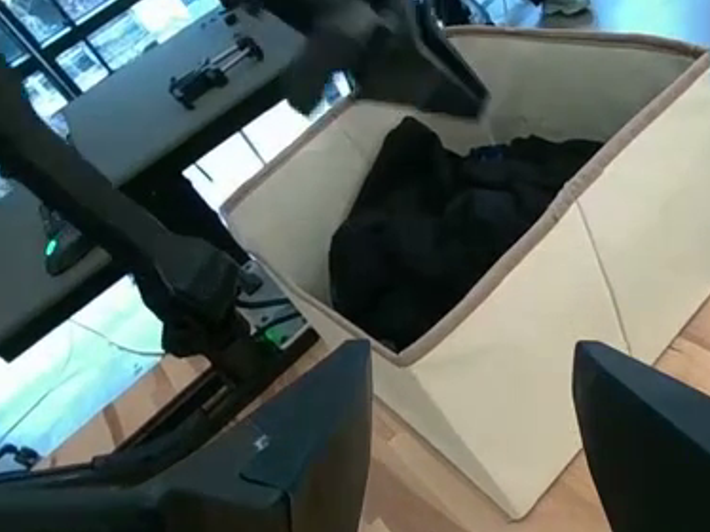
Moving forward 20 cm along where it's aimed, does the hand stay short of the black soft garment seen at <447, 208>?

Yes.

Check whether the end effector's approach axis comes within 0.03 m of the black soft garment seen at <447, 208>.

No.

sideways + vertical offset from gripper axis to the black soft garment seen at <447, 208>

Right 0.3 cm and down 8.0 cm.

